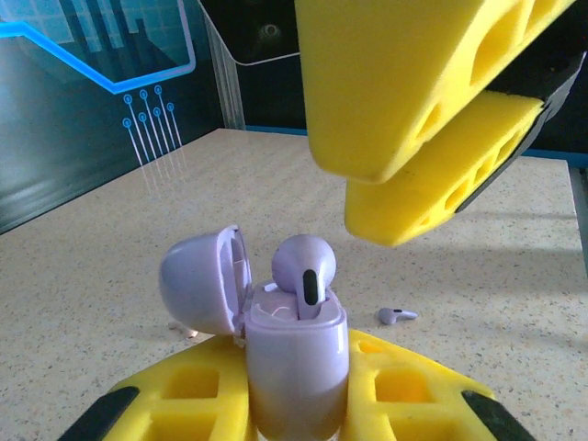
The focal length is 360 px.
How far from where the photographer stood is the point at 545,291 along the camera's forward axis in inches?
12.79

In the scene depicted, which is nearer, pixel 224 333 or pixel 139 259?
pixel 224 333

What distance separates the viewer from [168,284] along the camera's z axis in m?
0.066

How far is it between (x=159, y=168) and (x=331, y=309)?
68.0cm

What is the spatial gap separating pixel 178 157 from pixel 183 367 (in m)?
0.707

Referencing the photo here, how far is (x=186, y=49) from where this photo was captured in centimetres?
75.2

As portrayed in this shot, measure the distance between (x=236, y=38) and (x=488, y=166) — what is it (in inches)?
4.18

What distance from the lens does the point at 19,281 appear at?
1.365 ft

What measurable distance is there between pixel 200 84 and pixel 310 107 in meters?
0.822

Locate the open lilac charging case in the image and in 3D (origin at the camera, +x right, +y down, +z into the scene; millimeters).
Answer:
(294,354), at (0, 23, 60)

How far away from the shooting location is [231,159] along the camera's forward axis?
69.1 centimetres

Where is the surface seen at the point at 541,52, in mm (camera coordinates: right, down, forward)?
(73, -49, 104)

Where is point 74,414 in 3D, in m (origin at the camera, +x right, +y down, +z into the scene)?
(-0.165, 0.147, 0.266)

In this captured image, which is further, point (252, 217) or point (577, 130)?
point (577, 130)

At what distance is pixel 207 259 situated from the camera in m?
0.063

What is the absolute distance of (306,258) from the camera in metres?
0.082

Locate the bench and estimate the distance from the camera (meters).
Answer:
(92, 257), 0.445 meters

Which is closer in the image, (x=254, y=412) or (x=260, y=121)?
(x=254, y=412)

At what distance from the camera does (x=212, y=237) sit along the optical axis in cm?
6.6
